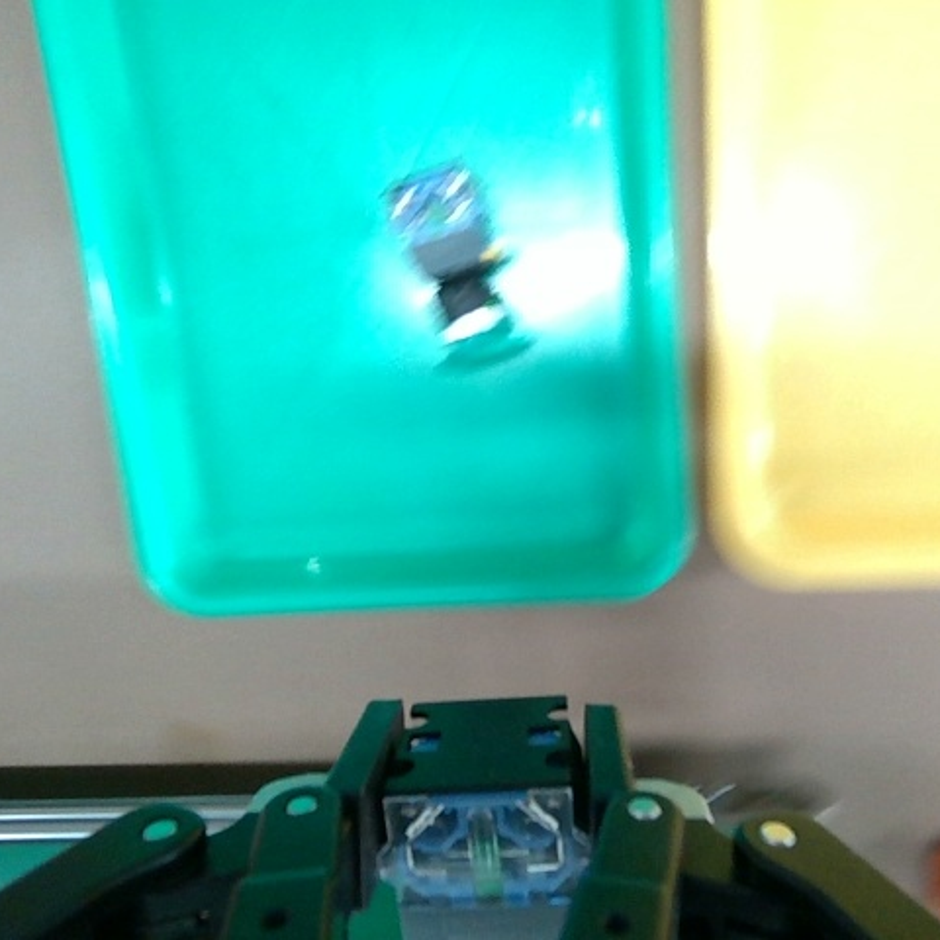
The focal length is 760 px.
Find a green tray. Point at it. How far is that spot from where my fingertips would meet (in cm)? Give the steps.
Where the fingertips would meet: pixel (497, 749), depth ≈ 16.4 cm
Green tray: pixel (318, 461), depth ≈ 35.7 cm
Forward = object depth − fingertip depth = 35.7 − 16.4 = 19.3 cm
Right of the fingertips ≈ -9.7 cm
Down from the fingertips ≈ -6.6 cm
Straight-line distance = √(forward² + right² + down²) = √(19.3² + (-9.7)² + (-6.6)²) = 22.6 cm
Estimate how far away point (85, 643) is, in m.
0.39
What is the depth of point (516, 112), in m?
0.32
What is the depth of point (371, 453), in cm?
35.4
